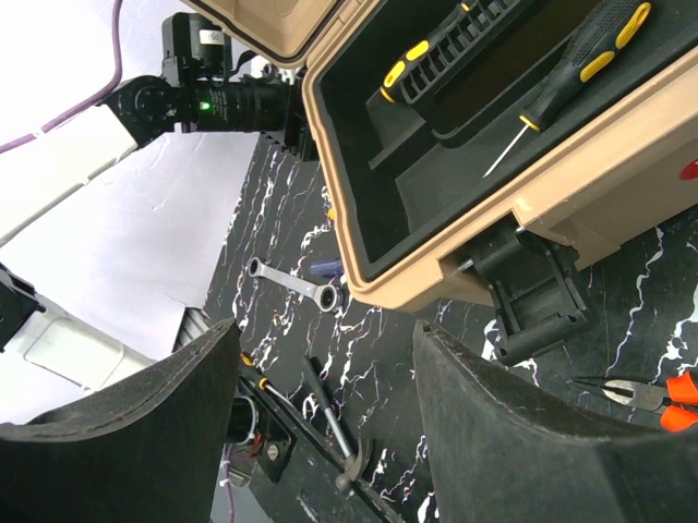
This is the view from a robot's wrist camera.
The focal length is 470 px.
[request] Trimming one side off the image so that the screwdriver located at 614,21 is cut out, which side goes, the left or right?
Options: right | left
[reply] right
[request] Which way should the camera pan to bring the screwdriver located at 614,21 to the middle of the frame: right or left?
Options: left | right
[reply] right
